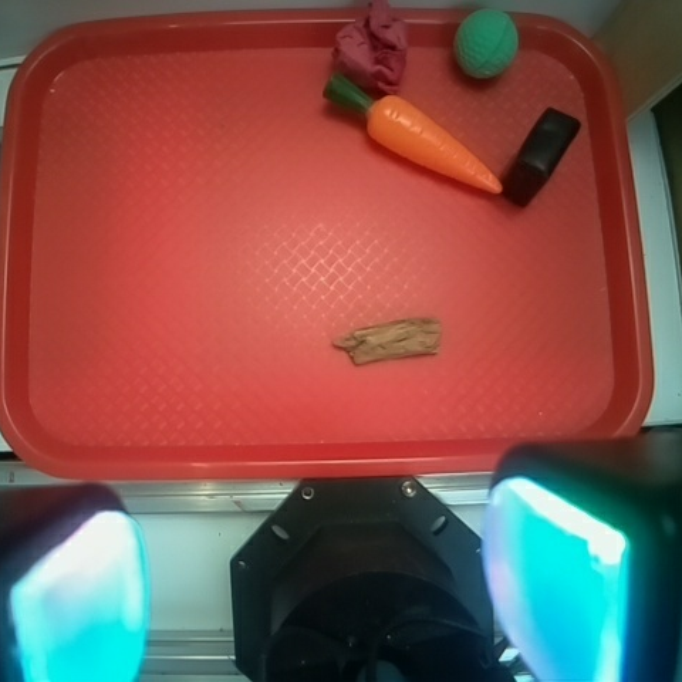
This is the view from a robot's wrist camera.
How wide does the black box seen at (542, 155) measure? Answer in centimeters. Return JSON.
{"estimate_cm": 2.2}
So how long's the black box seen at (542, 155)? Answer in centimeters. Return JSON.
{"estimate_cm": 5.6}
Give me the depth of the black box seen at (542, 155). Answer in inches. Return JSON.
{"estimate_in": 10.1}
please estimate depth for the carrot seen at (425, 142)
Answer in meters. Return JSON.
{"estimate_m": 0.285}
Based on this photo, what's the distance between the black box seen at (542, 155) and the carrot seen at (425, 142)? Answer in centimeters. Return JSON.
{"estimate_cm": 6.8}
